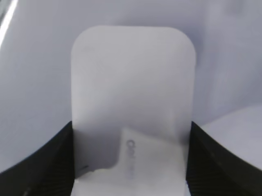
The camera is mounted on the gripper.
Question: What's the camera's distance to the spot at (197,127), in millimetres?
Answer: 104 millimetres

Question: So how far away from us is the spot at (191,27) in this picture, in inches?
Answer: 4.7 inches

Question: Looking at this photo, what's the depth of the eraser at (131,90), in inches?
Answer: 3.9 inches

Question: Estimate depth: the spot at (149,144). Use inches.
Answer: 4.1 inches

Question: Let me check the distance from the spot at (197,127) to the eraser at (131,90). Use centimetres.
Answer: 4.0 centimetres

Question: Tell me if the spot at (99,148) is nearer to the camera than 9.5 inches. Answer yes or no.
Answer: yes

